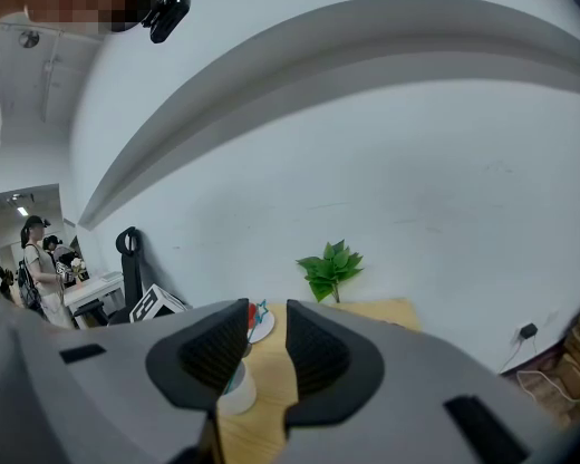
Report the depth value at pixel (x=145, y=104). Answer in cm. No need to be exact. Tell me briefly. From the lens, pixel (x=145, y=104) is about 37cm away.
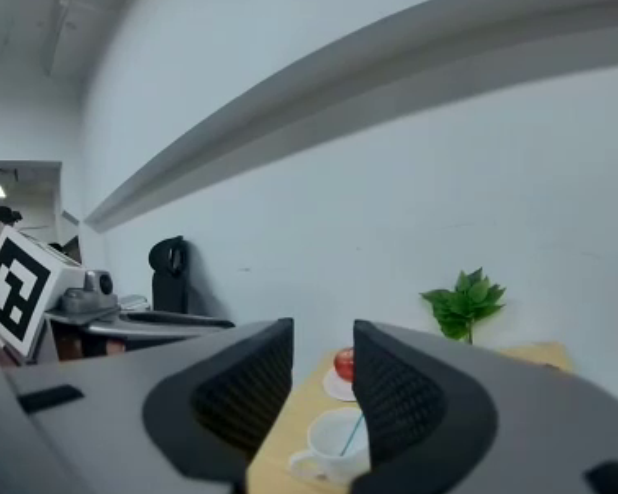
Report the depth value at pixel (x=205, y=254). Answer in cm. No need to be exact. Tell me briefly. From the lens, pixel (x=205, y=254) is about 107cm away.
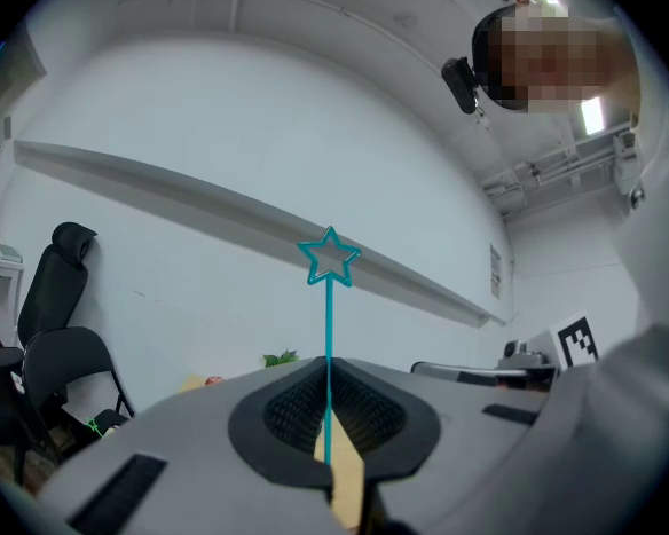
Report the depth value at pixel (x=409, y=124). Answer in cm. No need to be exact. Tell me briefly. From the lens, pixel (x=409, y=124) is about 124cm away.
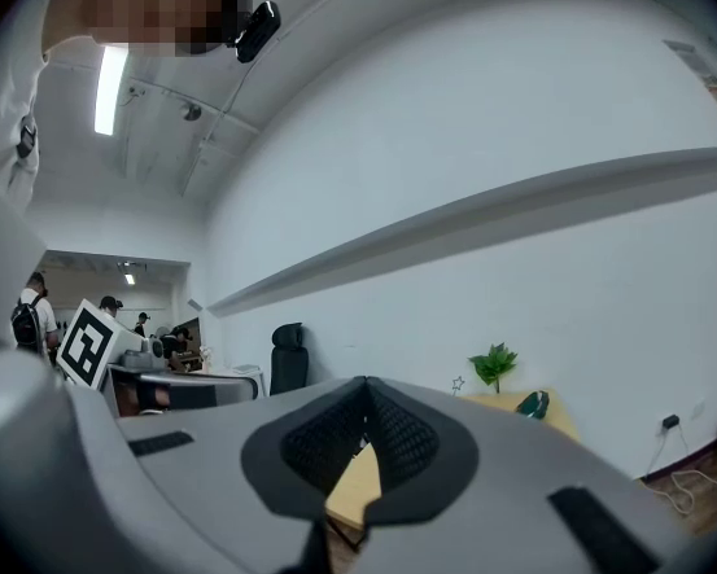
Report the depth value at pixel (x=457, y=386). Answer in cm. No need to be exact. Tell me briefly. From the lens, pixel (x=457, y=386) is about 73cm away.
